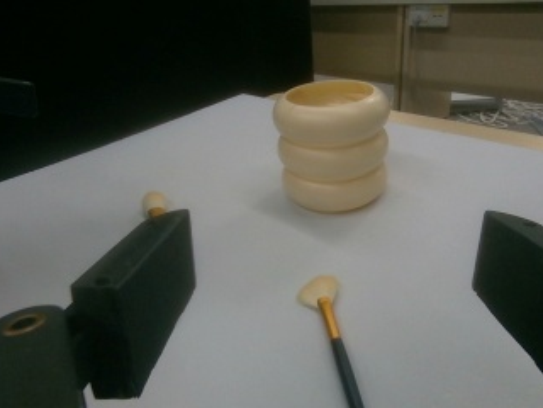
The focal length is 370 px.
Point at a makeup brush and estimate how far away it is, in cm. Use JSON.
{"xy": [316, 294], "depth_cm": 25.2}
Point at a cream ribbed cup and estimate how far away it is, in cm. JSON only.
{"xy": [331, 114], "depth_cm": 28.7}
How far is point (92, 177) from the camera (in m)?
0.449
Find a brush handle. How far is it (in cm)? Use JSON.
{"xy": [352, 390], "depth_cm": 19.2}
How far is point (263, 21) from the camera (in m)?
1.099
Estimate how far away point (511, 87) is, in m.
1.420
